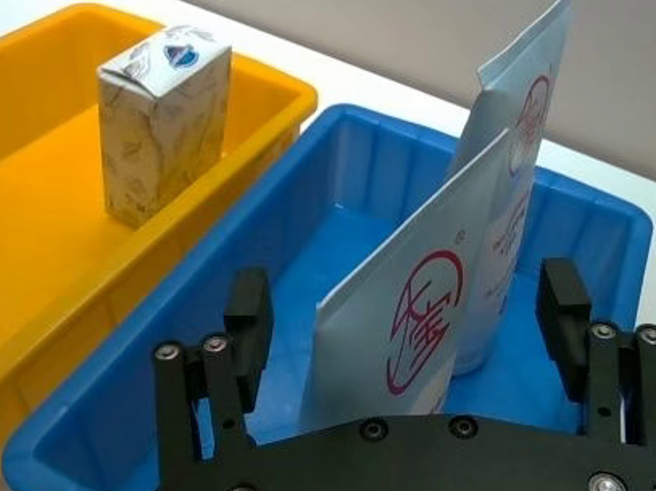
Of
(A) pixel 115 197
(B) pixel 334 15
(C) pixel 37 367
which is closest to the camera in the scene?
(C) pixel 37 367

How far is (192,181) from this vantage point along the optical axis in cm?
34.0

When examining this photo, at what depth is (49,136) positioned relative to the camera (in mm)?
390

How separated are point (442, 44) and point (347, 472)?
37.7cm

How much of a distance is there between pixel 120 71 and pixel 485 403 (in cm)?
22.2

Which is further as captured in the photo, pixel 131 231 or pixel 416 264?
pixel 131 231

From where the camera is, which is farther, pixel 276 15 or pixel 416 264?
pixel 276 15

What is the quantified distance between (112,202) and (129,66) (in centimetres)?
9.0

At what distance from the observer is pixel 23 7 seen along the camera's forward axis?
19.45 inches

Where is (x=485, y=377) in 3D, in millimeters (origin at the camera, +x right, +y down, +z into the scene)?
(77, 64, 306)

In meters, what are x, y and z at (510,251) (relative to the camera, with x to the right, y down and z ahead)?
(0.072, 0.003, 0.247)

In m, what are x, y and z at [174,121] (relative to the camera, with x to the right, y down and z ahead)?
(-0.069, -0.057, 0.293)

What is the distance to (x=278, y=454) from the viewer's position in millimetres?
114

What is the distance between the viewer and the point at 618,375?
137mm

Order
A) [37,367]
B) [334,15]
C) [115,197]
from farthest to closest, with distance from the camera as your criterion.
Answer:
[334,15]
[115,197]
[37,367]

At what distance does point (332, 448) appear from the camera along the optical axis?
114 millimetres

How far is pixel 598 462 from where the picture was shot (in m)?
0.106

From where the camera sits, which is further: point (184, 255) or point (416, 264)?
point (184, 255)

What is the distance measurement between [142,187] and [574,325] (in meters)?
0.229

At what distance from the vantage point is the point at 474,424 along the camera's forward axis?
11.6 centimetres

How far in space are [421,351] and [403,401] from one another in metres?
0.014

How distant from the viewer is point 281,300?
0.330m

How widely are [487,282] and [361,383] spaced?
0.123m
